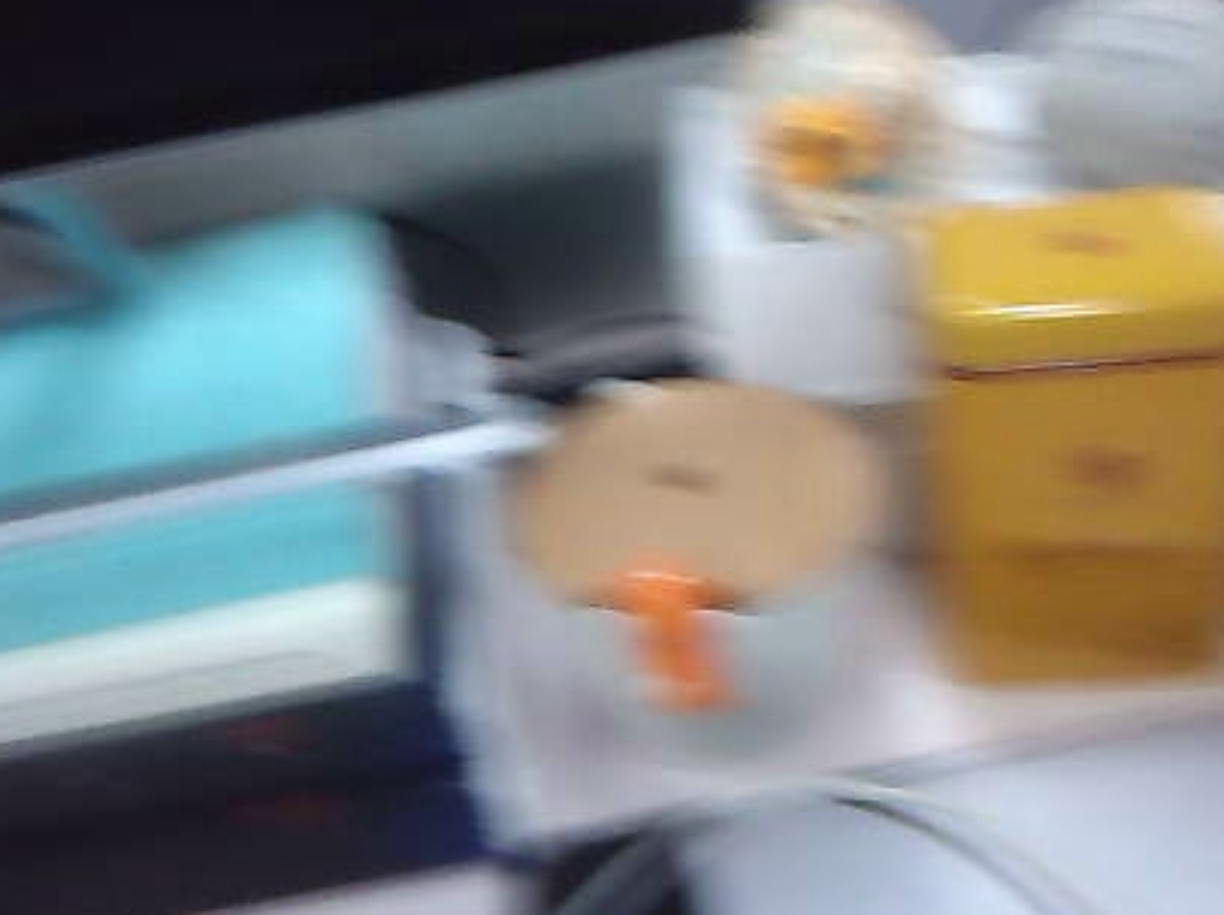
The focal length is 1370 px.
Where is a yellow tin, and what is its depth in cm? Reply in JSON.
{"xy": [1092, 460], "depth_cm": 36.3}
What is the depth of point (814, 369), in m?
0.425
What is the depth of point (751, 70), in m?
0.400
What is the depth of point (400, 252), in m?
0.573
